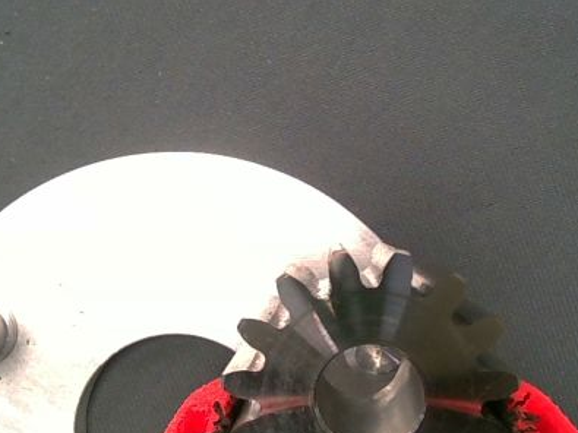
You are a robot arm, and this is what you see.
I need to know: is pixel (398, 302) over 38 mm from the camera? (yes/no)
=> yes
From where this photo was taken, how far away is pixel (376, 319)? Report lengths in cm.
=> I'd estimate 7.6 cm.
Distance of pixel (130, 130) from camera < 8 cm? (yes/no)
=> no
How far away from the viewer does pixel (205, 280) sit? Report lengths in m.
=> Close to 0.131 m.
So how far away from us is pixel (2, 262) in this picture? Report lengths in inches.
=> Around 5.2 in.
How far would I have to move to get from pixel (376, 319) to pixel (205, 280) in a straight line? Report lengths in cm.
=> It comes to 6.3 cm.
